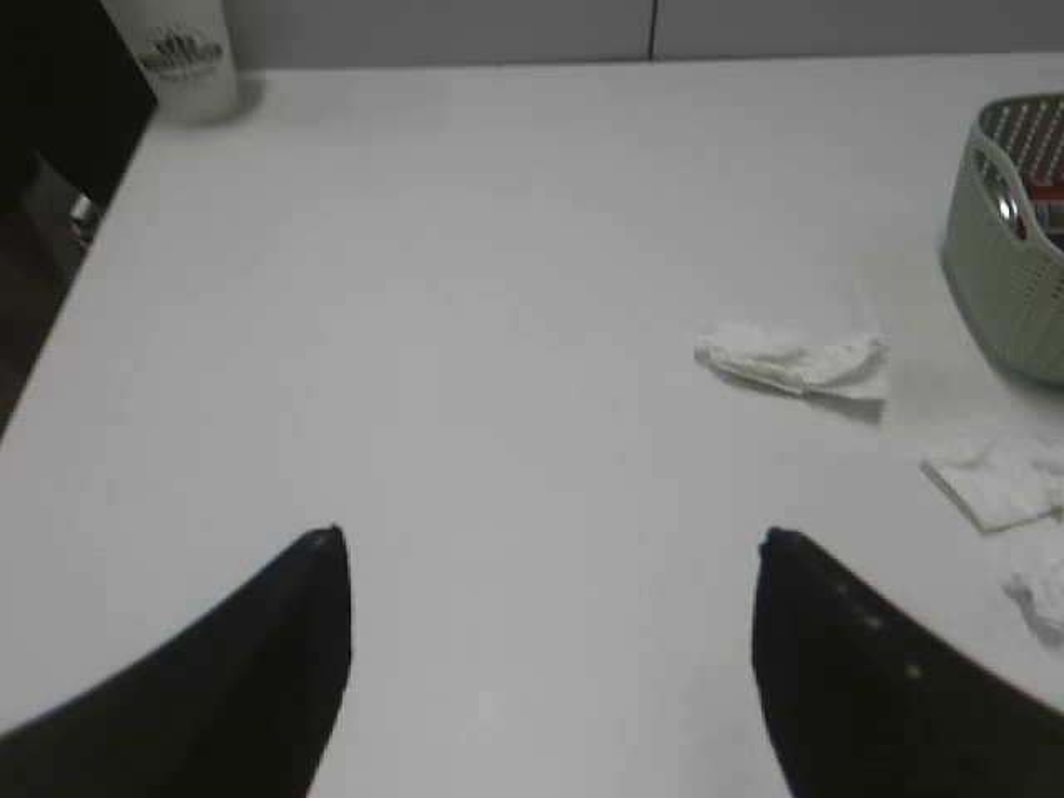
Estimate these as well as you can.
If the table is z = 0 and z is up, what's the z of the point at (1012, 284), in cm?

approximately 6.2 centimeters

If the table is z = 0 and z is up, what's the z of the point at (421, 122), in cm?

approximately 0.0 centimeters

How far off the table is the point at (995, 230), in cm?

approximately 7.6 centimeters

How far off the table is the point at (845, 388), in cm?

approximately 1.8 centimeters

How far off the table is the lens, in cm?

approximately 35.4 centimeters

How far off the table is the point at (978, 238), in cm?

approximately 5.9 centimeters

